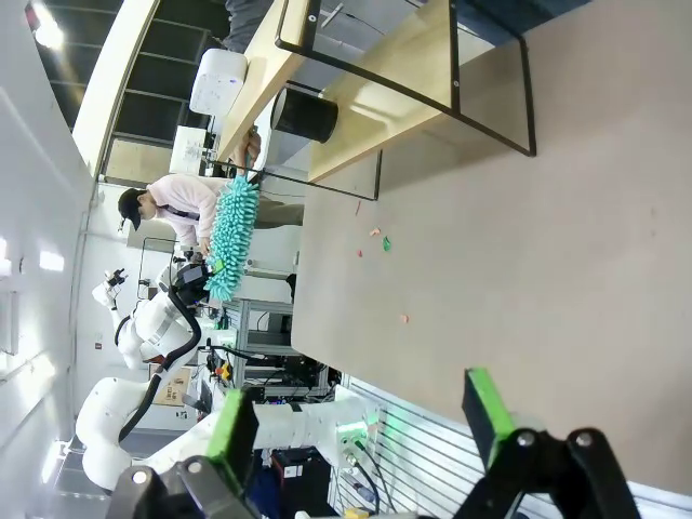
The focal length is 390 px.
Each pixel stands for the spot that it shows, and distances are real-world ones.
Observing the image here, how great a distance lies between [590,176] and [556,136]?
0.292ft

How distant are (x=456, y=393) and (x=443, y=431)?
107 millimetres

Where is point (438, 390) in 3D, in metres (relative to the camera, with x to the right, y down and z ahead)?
(0.177, 0.213, 0.664)

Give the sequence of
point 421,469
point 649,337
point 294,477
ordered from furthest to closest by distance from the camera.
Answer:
1. point 294,477
2. point 421,469
3. point 649,337

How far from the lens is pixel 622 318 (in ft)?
1.17

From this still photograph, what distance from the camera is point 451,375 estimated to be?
2.097 feet

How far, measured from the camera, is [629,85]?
343 mm

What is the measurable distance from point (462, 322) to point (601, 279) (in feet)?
0.90

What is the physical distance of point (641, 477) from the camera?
0.940 ft

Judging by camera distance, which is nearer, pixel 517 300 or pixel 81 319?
pixel 517 300

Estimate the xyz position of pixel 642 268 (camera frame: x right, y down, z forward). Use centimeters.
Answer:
(32.9, -0.3, 33.7)

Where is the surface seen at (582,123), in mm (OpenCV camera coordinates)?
(318, -192, 422)

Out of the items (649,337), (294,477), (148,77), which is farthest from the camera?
(148,77)

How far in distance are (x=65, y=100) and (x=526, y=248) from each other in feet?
15.79

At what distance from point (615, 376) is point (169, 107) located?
15.335ft

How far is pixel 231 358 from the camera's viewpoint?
82.84 inches

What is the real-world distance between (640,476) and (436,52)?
557 millimetres

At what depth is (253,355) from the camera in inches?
82.99

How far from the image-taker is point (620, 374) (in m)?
0.35

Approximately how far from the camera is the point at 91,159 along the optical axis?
3685 millimetres

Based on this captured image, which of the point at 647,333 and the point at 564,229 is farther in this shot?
the point at 564,229

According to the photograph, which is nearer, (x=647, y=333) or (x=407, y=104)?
(x=647, y=333)

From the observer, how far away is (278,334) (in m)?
2.31
